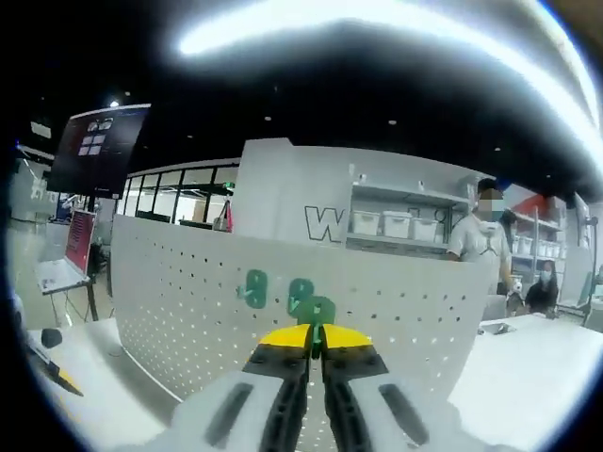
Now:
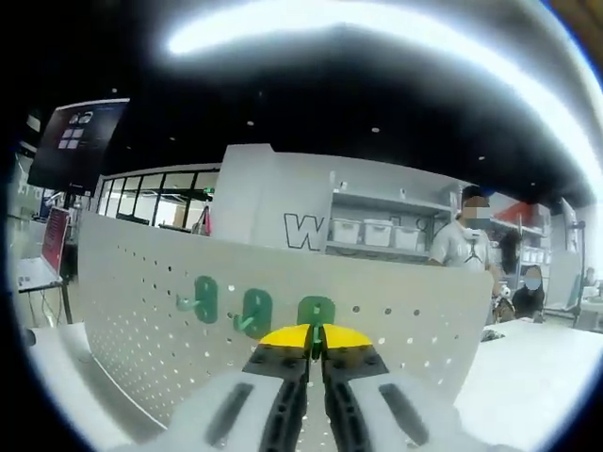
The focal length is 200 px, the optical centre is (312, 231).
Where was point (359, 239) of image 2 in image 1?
[379, 231]
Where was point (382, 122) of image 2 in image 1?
[395, 115]
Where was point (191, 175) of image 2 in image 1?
[210, 170]
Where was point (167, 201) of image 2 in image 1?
[186, 197]
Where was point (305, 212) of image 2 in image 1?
[325, 204]
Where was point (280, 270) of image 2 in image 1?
[320, 263]
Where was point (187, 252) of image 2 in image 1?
[239, 250]
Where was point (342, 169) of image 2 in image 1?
[361, 162]
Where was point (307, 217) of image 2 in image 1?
[327, 209]
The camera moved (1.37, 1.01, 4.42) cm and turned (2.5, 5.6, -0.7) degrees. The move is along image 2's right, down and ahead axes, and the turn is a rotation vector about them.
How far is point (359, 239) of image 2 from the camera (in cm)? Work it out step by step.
In image 1: (379, 231)
Lens distortion: small
Without the rotation = (379, 231) rotated by (-2.5, -5.6, 0.7) degrees = (358, 240)
Disparity in x = 358 - 359 = -1 px, too small to triangulate
Estimated depth ≈ 205.7 cm
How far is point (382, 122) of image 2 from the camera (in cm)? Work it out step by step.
In image 1: (395, 115)
Lens distortion: too large to triangulate
Estimated depth ≈ 207.4 cm
